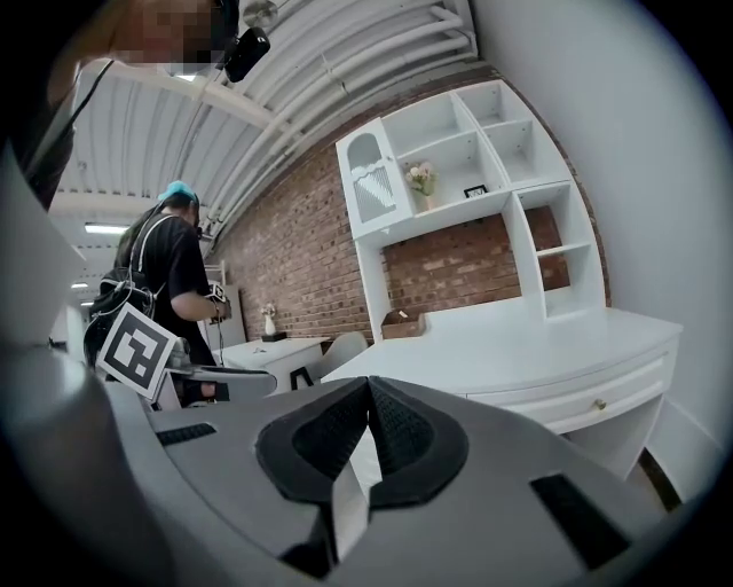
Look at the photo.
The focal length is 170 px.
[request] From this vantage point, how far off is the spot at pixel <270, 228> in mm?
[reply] 1725
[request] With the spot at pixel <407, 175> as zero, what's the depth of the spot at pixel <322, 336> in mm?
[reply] 667
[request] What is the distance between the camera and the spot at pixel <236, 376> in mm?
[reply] 147
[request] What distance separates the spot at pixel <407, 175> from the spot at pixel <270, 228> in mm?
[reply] 1609
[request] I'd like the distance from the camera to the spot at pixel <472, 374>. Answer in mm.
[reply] 340
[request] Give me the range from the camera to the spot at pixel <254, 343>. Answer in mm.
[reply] 1614
